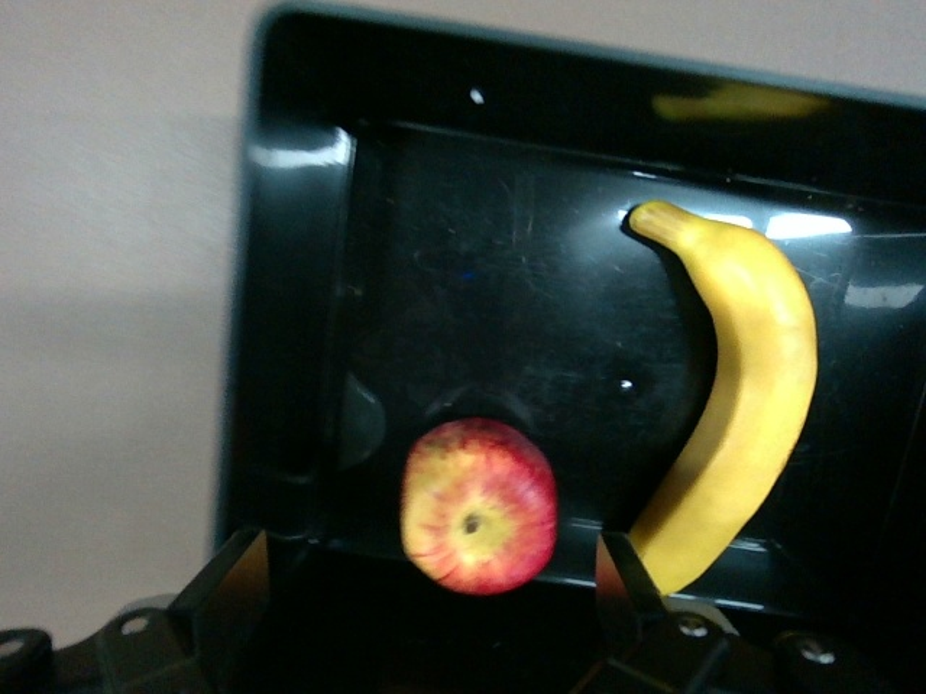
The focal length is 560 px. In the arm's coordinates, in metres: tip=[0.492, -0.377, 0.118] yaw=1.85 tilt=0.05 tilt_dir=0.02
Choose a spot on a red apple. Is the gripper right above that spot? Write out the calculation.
Red apple: at (478, 505)
Going straight down, the gripper lands at: (443, 489)
Error right in the image ≈ 0.013 m
Error up in the image ≈ -0.006 m
Image right, in the arm's axes = (cos(yaw), sin(yaw)) = (cos(1.85), sin(1.85)) = (-0.276, 0.961)
Image up, in the arm's axes = (-sin(yaw), cos(yaw)) = (-0.961, -0.276)
Move = error right · image right + error up · image up = 0.013 · (-0.276, 0.961) + (-0.006) · (-0.961, -0.276) = (0.002, 0.014) m
Target = tip + move = (0.492, -0.377) + (0.002, 0.014) = (0.494, -0.363) m
Length of the move = √(0.002² + 0.014²) = 0.014 m
Lined up (within 0.02 m)? 0.014 < 0.02, so yes
